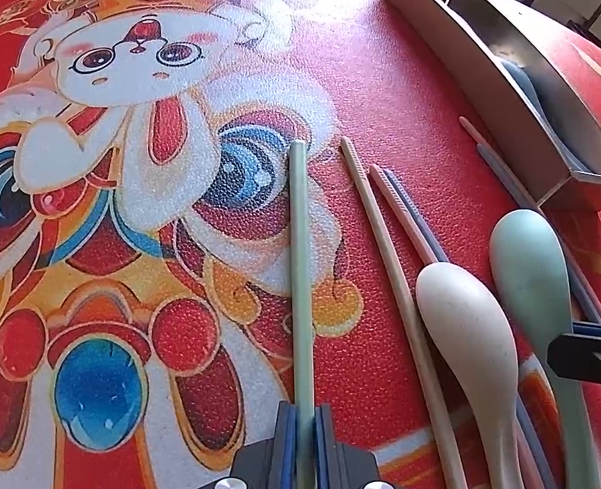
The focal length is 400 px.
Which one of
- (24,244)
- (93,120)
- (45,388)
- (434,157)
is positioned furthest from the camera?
(434,157)

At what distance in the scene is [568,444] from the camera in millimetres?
127

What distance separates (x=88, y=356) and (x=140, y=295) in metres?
0.03

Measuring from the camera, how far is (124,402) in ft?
0.37

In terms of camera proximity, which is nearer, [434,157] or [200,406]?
[200,406]

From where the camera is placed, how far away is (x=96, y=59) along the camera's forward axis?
0.20m

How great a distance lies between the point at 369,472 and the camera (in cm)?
8.3

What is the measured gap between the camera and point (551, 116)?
257 millimetres

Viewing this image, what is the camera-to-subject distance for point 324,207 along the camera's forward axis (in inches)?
6.68

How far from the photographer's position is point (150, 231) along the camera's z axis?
0.486ft

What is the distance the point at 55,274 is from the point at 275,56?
6.89 inches

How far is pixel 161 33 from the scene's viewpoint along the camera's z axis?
0.22 metres

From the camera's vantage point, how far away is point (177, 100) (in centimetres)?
18.9

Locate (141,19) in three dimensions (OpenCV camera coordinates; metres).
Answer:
(-0.109, -0.164, 0.231)

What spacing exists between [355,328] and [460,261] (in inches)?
2.50

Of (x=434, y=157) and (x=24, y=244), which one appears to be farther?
(x=434, y=157)

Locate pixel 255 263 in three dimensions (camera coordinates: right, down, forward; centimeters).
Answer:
(-1.7, 0.7, 15.0)

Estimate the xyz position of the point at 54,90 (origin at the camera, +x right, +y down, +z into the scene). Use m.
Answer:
(-0.139, -0.095, 0.183)

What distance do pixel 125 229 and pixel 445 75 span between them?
0.24 meters

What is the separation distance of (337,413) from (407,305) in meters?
0.05

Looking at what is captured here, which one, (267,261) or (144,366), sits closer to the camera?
(144,366)

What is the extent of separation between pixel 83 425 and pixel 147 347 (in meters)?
0.04

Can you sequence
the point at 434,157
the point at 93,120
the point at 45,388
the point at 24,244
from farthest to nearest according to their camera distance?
the point at 434,157, the point at 93,120, the point at 24,244, the point at 45,388
